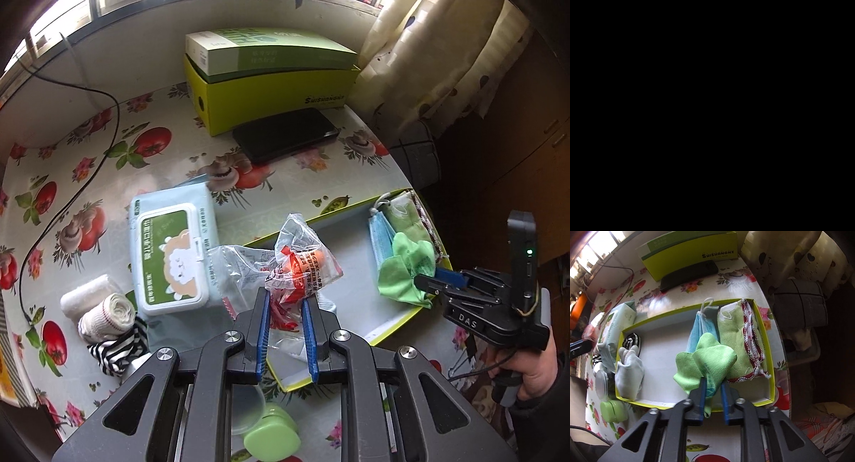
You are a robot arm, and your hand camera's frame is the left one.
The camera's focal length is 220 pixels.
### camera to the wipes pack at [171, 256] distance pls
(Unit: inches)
Its depth is about 6.6 in.

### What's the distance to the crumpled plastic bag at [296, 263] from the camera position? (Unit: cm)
That's 11.9 cm.

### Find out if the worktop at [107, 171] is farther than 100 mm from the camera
Yes.

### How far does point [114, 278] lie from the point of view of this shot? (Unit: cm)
Roughly 20.7 cm.

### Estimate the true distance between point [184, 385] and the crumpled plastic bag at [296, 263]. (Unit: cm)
~8.3 cm

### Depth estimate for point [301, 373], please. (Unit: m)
It's roughly 0.207 m from the lens.

